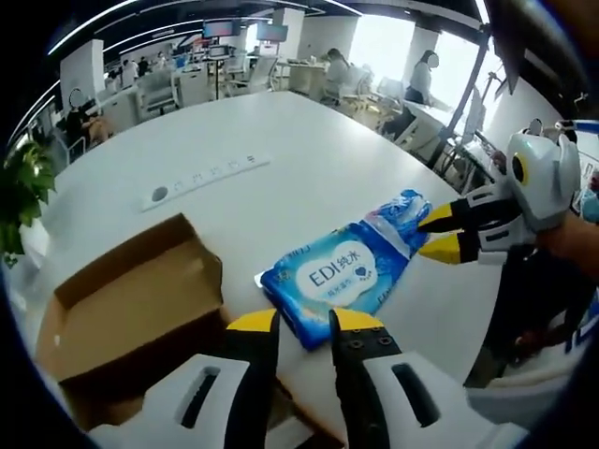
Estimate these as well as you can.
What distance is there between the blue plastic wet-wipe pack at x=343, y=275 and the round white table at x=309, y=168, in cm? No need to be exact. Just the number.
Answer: 26
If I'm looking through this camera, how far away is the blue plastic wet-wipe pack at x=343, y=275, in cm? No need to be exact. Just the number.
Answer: 23
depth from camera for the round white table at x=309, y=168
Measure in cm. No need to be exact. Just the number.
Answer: 42
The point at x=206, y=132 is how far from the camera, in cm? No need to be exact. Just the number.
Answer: 49
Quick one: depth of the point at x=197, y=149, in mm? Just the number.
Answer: 423
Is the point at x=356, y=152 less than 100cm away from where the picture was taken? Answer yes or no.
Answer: yes
